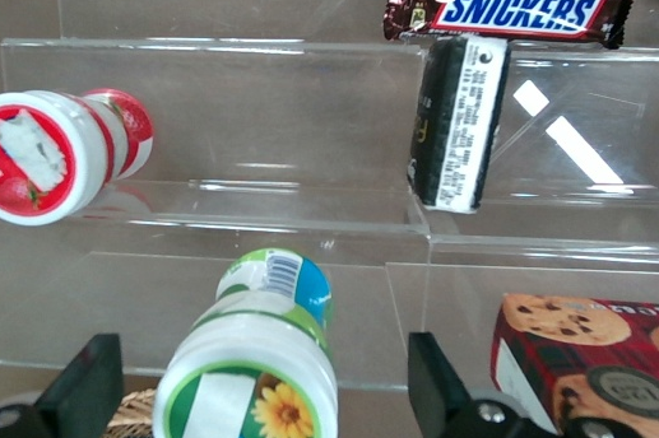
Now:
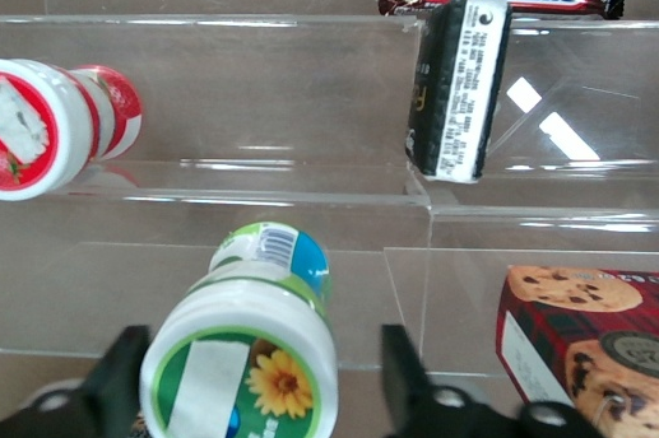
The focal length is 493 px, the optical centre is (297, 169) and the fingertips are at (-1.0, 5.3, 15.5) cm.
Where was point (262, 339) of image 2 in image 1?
[266, 373]
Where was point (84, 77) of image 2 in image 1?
[99, 103]
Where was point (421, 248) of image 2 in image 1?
[420, 274]
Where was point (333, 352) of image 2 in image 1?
[333, 383]
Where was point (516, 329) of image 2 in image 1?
[510, 356]
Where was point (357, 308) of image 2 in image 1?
[358, 331]
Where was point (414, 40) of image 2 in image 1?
[418, 69]
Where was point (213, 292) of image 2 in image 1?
[221, 326]
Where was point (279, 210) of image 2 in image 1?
[285, 236]
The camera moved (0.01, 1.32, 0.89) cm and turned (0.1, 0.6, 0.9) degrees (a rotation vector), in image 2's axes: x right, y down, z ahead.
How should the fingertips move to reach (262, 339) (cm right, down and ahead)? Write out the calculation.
In image 1: (266, 373)
Lens distortion: small
With the camera's turn undone = (266, 373) rotated by (-0.1, -0.6, -0.9) degrees = (264, 375)
Shift in y = 375 - 339 = 36 px
Pixels from centre = 375 - 169 = 206 px
Depth = (focal length · move down - pixels from centre · move ahead) / shift = (493 · 1.32 - 206 · 0.89) / 36 = (650.76 - 183.34) / 36 = 467.42 / 36 = 13.0 cm
Right of the camera = (x - centre x) · depth / focal length = (262 - 297) · 13.0 / 493 = -0.9 cm
Down from the camera = (y - centre y) · depth / focal length = (339 - 169) · 13.0 / 493 = 4.5 cm
Offset = (right, down, depth) - fingertips = (-0.9, 4.5, 13.0) - (-1.0, 5.3, 15.5) = (0.1, -0.8, -2.5) cm
If I closed now, would that point be between the fingertips? maybe
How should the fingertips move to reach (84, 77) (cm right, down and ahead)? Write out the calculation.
In image 1: (99, 103)
Lens distortion: small
With the camera's turn undone = (99, 103) rotated by (-0.1, -0.6, -0.9) degrees = (92, 107)
Shift in y = 107 - 77 = 30 px
Pixels from centre = 107 - 169 = -62 px
Depth = (focal length · move down - pixels from centre · move ahead) / shift = (493 · 1.32 - (-62) · 0.89) / 30 = (650.76 - (-55.18)) / 30 = 705.94 / 30 = 23.5 cm
Right of the camera = (x - centre x) · depth / focal length = (84 - 297) · 23.5 / 493 = -10.2 cm
Down from the camera = (y - centre y) · depth / focal length = (77 - 169) · 23.5 / 493 = -4.4 cm
Offset = (right, down, depth) - fingertips = (-10.2, -4.4, 23.5) - (-1.0, 5.3, 15.5) = (-9.2, -9.7, 8.0) cm
If I closed now, would that point be between the fingertips? no
